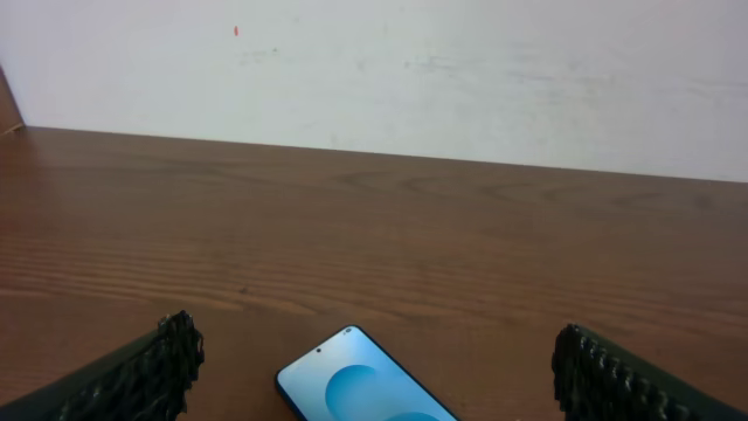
the phone at column 344, row 384 horizontal side vs hand: left
the phone at column 344, row 384 up/down offset (gripper frame): down by 145 millimetres
axial distance tip to the phone at column 344, row 384: 107 millimetres
